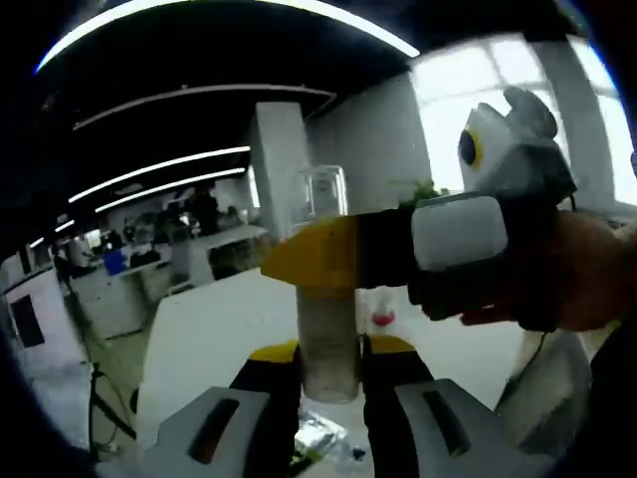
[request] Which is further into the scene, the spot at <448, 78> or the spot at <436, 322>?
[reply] spot at <448, 78>
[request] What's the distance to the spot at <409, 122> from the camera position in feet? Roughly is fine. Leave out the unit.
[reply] 8
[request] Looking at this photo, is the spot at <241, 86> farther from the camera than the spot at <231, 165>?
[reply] no
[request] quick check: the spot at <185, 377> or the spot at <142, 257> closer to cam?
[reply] spot at <185, 377>
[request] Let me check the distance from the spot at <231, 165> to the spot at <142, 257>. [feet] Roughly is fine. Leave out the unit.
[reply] 11
